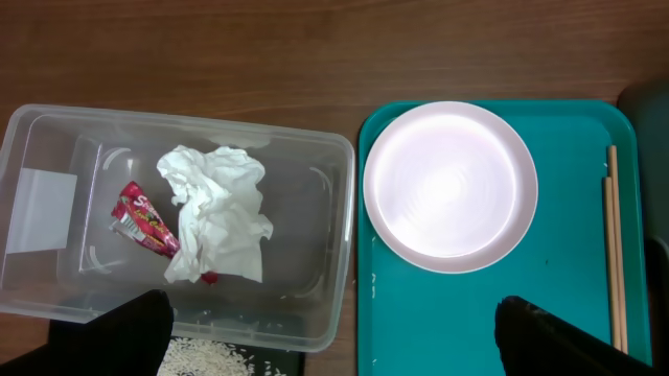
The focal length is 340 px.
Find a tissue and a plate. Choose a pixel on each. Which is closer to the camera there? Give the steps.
Tissue: pixel (212, 178), depth ≈ 34.8 cm
Plate: pixel (452, 186), depth ≈ 38.4 cm
Compare the depths: 34.8 < 38.4
Answer: tissue
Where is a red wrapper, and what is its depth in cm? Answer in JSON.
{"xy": [138, 224], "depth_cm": 35.2}
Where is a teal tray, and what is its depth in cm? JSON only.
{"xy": [425, 318], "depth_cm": 37.2}
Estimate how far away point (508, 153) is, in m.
0.38
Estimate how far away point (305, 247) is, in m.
0.38
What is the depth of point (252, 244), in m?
0.36
